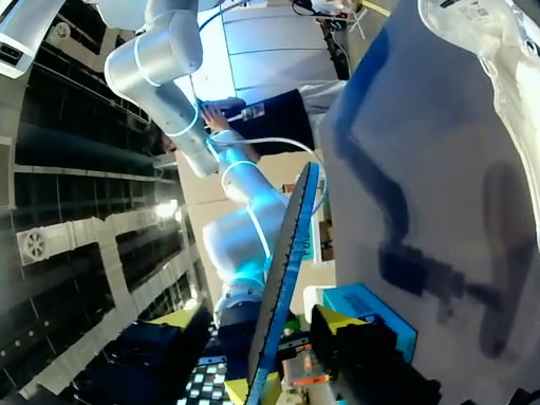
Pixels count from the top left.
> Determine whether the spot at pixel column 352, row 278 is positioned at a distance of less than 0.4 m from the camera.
no
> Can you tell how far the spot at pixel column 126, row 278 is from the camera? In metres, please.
4.56 m
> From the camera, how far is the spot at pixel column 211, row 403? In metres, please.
4.61 m
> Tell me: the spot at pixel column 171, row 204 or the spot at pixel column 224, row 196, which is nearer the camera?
the spot at pixel column 224, row 196
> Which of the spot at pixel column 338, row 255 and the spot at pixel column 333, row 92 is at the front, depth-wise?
the spot at pixel column 338, row 255
